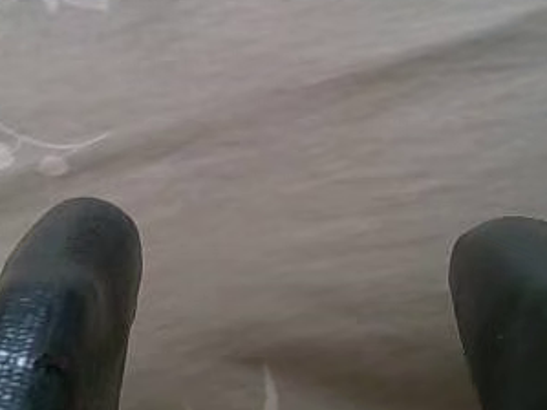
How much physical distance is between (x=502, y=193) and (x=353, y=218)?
51mm

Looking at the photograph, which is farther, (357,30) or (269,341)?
(357,30)

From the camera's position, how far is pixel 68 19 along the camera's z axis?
0.292 m

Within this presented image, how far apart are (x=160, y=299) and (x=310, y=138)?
7.8 centimetres

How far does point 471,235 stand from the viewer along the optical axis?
0.104 m

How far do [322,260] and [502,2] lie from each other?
13.1 centimetres

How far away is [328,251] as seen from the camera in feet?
0.805

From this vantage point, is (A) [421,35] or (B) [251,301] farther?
(A) [421,35]

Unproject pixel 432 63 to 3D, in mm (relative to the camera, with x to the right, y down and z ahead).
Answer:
(59, -53, 279)

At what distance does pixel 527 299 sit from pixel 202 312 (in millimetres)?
165

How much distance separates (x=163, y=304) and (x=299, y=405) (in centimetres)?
5.4

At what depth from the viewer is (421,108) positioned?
0.884 feet

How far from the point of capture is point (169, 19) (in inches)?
11.46

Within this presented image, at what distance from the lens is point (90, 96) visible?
0.275m

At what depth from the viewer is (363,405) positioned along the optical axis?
23.4cm

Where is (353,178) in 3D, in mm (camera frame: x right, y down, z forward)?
(27, -9, 257)

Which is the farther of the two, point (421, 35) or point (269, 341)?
point (421, 35)

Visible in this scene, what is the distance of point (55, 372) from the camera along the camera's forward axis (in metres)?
0.062

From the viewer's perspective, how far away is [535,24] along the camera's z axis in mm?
286

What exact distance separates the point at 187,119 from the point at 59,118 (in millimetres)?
48

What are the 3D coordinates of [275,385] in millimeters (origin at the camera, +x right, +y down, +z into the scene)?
(0, 57, 232)
